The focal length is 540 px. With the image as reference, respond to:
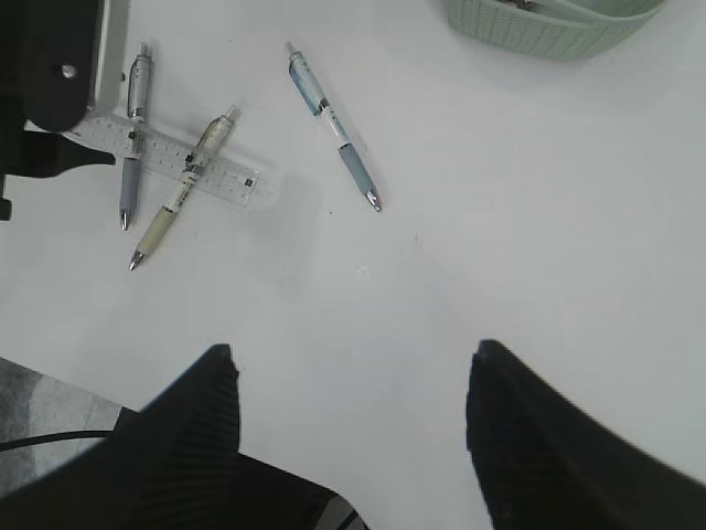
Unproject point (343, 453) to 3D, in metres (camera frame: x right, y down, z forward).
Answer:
(-0.008, 0.152, 0.397)

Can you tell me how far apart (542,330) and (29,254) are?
1.313 ft

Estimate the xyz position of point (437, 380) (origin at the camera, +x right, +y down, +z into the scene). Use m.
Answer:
(0.060, 0.099, 0.394)

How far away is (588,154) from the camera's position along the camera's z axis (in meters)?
0.398

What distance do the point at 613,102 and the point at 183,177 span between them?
0.327m

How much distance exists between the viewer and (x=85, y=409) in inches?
52.51

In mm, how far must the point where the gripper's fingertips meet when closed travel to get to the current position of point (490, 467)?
36

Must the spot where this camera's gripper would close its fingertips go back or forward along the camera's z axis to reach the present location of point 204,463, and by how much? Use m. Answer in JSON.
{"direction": "back", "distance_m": 0.026}

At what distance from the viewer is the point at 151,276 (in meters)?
0.423

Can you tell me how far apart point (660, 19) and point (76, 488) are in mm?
466

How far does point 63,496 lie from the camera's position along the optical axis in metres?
0.066

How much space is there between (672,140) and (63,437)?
0.508m

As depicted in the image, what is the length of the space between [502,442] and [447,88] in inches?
13.95

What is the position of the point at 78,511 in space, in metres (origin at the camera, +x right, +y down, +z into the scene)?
(-0.032, 0.031, 0.063)

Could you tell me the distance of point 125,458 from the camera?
7.6cm

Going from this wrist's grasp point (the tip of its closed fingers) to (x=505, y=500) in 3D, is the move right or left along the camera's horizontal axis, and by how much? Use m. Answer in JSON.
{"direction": "right", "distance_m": 0.028}

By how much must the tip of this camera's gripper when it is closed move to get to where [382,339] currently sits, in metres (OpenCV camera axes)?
(0.021, 0.045, 0.280)

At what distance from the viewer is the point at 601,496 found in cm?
6.5

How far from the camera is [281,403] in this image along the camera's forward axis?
0.405 m

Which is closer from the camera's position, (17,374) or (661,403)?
(661,403)

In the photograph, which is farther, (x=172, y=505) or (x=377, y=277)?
(x=377, y=277)

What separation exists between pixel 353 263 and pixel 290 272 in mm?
49

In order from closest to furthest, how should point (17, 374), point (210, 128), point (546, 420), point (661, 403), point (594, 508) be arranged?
point (594, 508), point (546, 420), point (661, 403), point (210, 128), point (17, 374)

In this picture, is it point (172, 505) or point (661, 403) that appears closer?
point (172, 505)

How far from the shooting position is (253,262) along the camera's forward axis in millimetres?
416

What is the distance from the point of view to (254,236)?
0.418 metres

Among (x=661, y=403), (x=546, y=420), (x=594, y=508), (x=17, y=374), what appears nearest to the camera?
(x=594, y=508)
